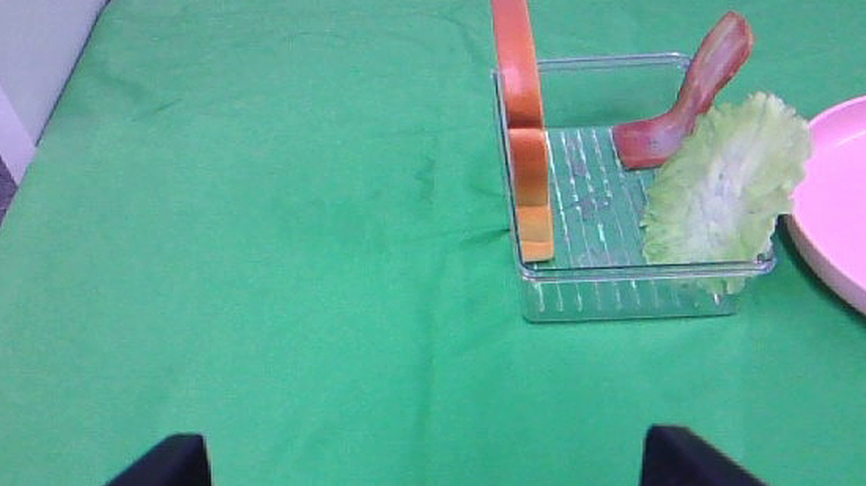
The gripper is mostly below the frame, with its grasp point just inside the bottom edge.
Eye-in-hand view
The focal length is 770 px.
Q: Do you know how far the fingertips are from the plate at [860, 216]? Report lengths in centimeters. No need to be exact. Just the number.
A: 45
